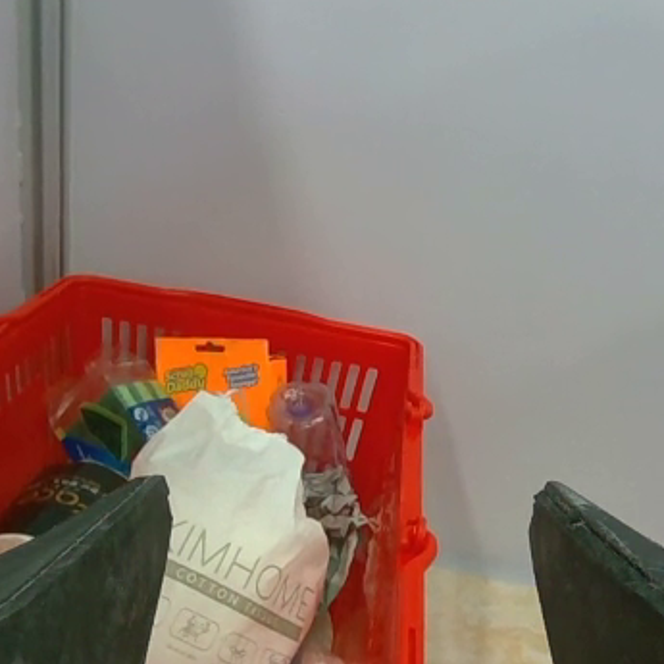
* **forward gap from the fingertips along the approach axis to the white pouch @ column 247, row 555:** 11.6 cm.
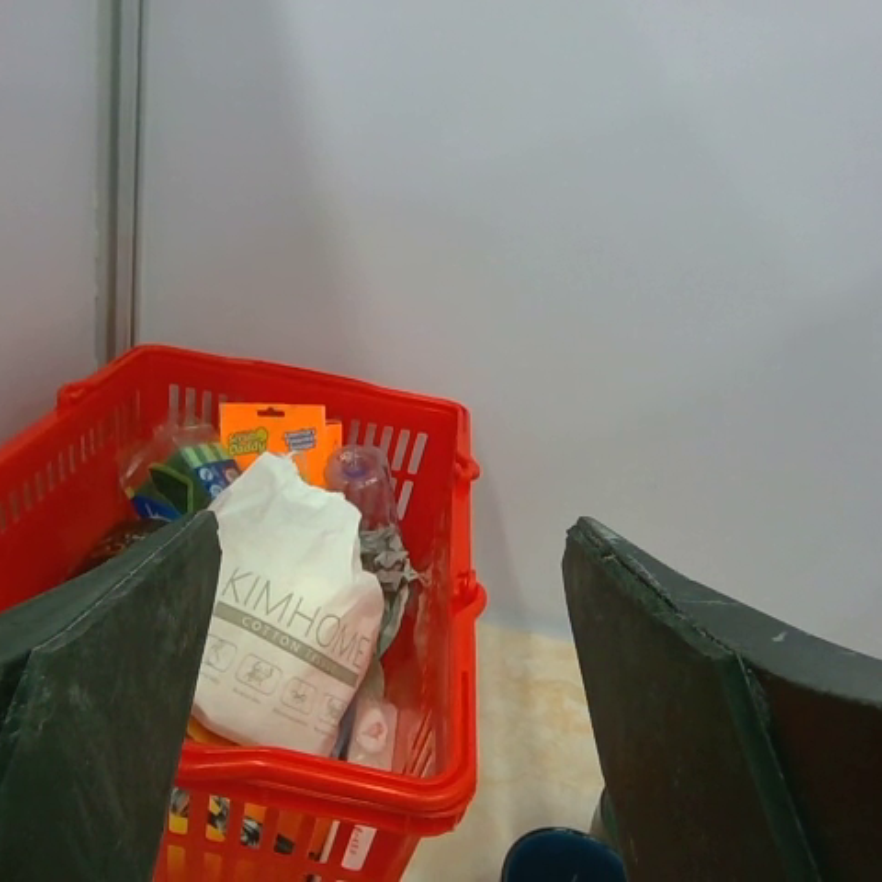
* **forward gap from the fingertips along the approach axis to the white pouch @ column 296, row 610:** 10.7 cm.
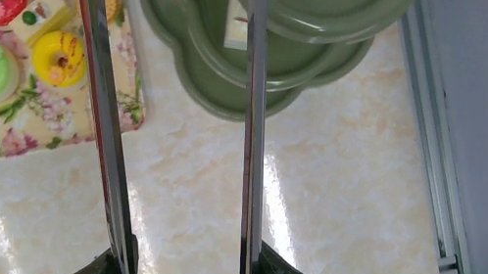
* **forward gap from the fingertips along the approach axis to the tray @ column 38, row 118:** 28.5 cm.
